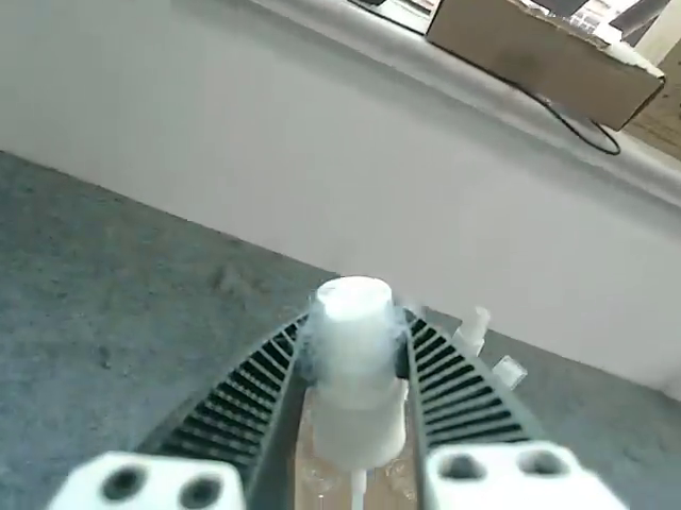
[request] Do you think pixel (627, 298) or pixel (491, 23) is closer to the camera? Answer in a sentence.
[reply] It looks like pixel (491, 23) is nearer.
[request] How far does pixel (68, 218) lie from the point of view of this shot? Tell me briefly.
[reply] Estimated at 49.2 cm.
[request] Let me know the depth of pixel (195, 429). Answer in a sentence.
[reply] That's 9.1 cm.
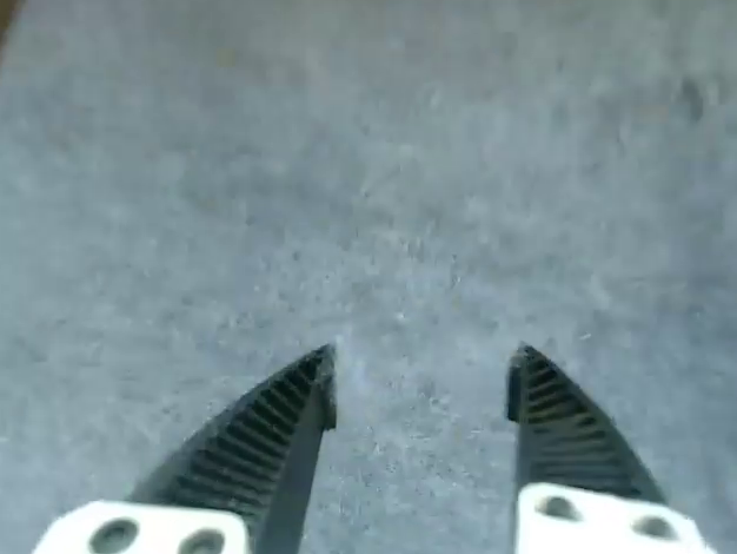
[request] How far does pixel (490, 444) lie from the point of view of this shot? Tell me briefly.
[reply] Estimated at 23.6 cm.
[request] Let me know the depth of pixel (241, 261). Answer in a sentence.
[reply] That's 28.0 cm.
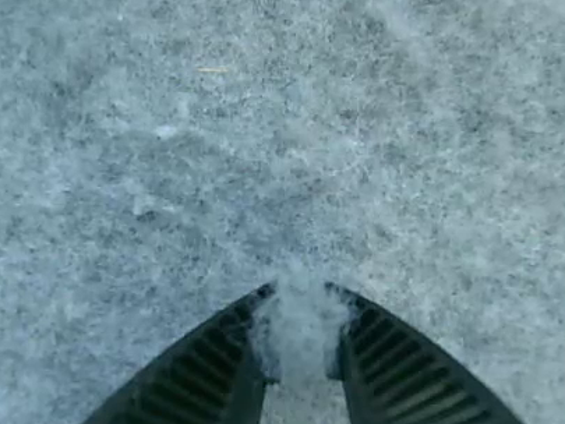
[request] How far does pixel (329, 329) lie from the point of view of this shot? Tell me briefly.
[reply] Estimated at 12.2 cm.
[request] Let me know the depth of pixel (320, 74). Answer in a sentence.
[reply] That's 13.2 cm.
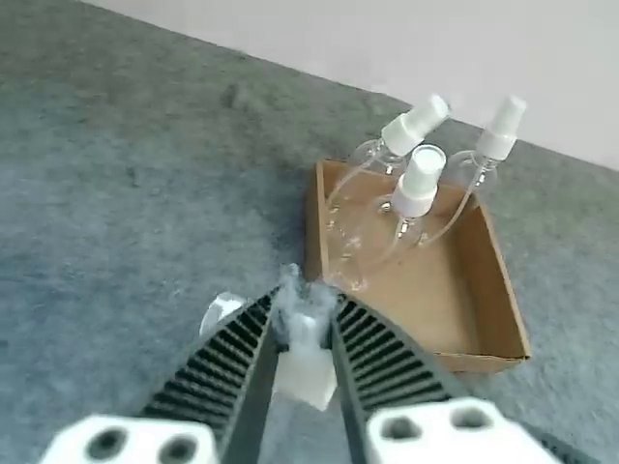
[request] How far does pixel (446, 258) lie from the point of view of this shot? Tell me briefly.
[reply] Estimated at 37.8 cm.
[request] Let me know the depth of pixel (189, 324). Answer in a sentence.
[reply] That's 28.4 cm.
